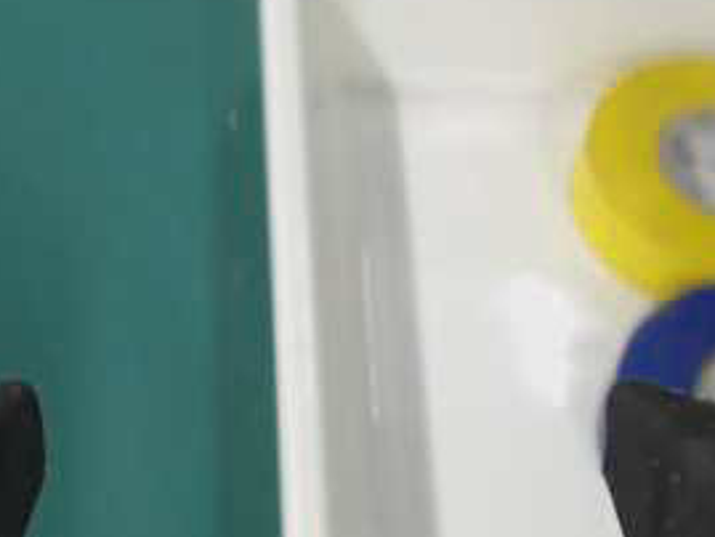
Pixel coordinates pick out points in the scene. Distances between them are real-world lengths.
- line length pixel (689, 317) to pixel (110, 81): 6 in
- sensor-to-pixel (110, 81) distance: 18 in
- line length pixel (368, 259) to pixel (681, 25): 4 in
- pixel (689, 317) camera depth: 17 in
